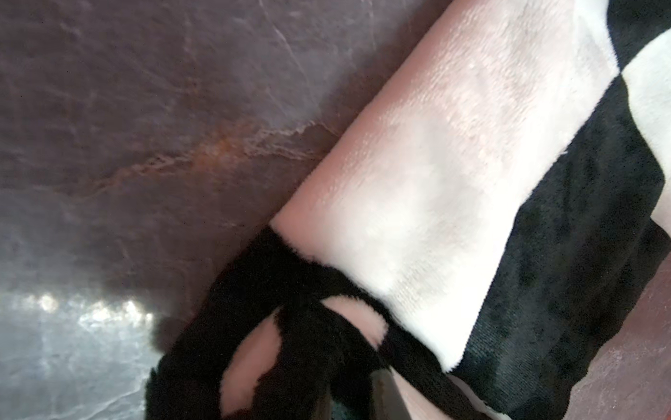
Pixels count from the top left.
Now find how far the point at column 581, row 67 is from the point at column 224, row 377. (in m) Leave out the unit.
0.171
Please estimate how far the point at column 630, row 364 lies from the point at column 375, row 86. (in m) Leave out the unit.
0.417
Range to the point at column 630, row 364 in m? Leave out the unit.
0.329
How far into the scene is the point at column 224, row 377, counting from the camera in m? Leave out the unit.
0.098
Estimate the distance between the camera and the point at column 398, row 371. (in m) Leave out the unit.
0.116
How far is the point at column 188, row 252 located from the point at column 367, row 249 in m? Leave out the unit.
0.057
